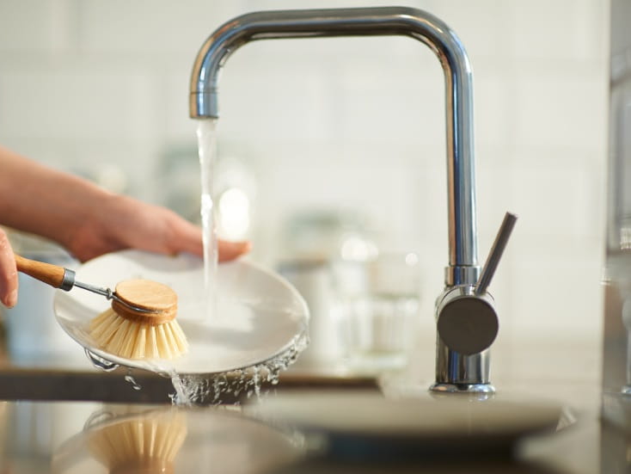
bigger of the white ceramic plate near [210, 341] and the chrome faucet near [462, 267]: The chrome faucet
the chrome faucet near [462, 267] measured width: 8.0 inches
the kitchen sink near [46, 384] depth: 48.4 inches
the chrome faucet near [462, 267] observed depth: 38.1 inches
